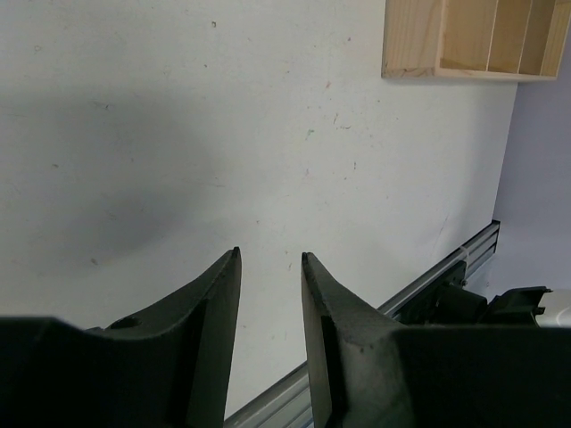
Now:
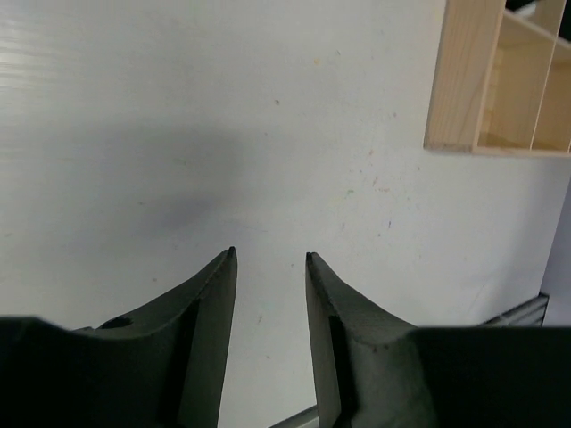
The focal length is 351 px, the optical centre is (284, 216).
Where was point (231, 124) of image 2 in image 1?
[160, 53]
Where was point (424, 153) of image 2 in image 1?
[382, 83]
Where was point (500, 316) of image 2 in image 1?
[461, 247]
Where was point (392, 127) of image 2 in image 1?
[347, 54]
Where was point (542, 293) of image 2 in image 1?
[494, 220]
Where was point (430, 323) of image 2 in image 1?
[401, 263]
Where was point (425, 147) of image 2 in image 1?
[383, 76]
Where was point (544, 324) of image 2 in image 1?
[497, 250]
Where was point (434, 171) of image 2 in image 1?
[394, 103]
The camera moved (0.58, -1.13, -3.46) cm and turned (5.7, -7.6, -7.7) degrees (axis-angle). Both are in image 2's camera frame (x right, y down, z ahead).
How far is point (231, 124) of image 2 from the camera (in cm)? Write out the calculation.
Same point in image 1: (160, 53)
Lens distortion: small
Without the rotation = (160, 53) rotated by (-5.7, 7.6, 7.7) degrees = (233, 87)
Shift in y = 87 − 124 = -37 px
Pixels from centre = 87 − 216 = -129 px
Depth = (focal length × move down − pixels from centre × move ahead) / shift = (351 × (-1.13) − (-129) × (-3.46)) / (-37) = (-396.63 − 446.34) / (-37) = -842.97 / (-37) = 22.8 cm
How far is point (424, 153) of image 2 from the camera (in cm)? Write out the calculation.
Same point in image 1: (382, 83)
Lens distortion: small
Without the rotation = (382, 83) rotated by (-5.7, 7.6, 7.7) degrees = (446, 134)
Shift in x = 446 − 424 = 22 px
Pixels from centre = 446 − 284 = 162 px
Depth = (focal length × move right − pixels from centre × move ahead) / shift = (351 × 0.58 − 162 × (-3.46)) / 22 = (203.58 − (-560.52)) / 22 = 764.1 / 22 = 34.7 cm
